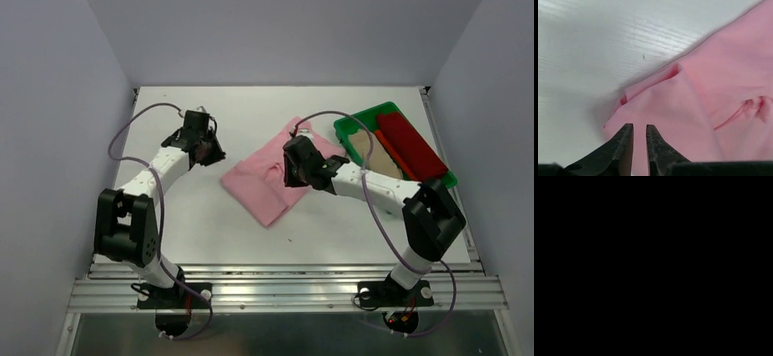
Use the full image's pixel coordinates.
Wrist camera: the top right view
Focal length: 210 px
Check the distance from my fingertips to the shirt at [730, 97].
Around 142 mm.
